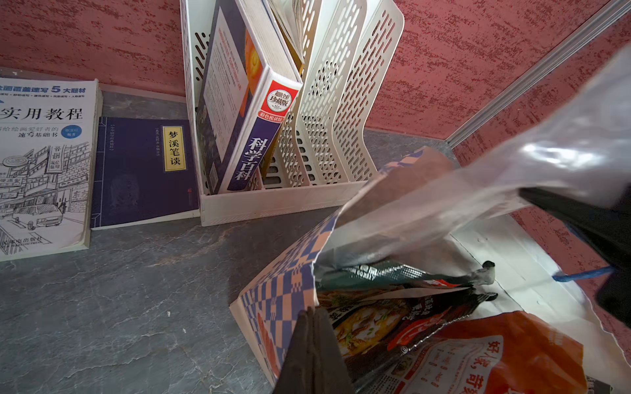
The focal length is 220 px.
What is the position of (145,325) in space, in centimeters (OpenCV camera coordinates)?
(-20.7, 15.1, 27.4)

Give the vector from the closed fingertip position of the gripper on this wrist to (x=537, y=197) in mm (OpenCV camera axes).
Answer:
(101, -50, 4)

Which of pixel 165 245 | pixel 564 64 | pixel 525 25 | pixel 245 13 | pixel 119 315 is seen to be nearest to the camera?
pixel 245 13

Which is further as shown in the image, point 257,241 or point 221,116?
point 257,241

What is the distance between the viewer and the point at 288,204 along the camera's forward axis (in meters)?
0.388

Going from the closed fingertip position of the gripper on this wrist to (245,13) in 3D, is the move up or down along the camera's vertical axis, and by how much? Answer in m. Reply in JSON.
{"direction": "up", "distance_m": 0.221}

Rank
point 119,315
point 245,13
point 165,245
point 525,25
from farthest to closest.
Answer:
point 525,25 > point 165,245 > point 119,315 > point 245,13

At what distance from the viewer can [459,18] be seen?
47.2cm

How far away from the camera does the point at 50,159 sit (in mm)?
300

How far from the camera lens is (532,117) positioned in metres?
0.674

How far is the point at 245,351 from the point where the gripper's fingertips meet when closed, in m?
0.269

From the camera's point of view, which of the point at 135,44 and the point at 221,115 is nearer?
the point at 221,115

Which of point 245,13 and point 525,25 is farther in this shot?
point 525,25

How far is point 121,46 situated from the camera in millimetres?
376

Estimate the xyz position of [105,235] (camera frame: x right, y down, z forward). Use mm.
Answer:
(-280, 50, 299)

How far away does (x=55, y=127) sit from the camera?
317 millimetres

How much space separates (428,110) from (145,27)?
72.7 cm

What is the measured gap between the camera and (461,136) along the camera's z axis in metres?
0.841

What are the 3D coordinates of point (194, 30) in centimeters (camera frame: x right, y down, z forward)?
(-18.4, -24.0, 34.3)

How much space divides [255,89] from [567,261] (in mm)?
890

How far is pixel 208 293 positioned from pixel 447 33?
674mm

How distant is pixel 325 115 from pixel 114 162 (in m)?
0.412

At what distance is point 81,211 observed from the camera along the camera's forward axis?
0.285 m

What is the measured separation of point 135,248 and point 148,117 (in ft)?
0.748

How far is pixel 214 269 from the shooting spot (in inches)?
13.05

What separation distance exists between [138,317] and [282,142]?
13.30 inches

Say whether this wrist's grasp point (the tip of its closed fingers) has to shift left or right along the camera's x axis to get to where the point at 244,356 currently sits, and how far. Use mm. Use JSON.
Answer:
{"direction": "left", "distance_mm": 93}
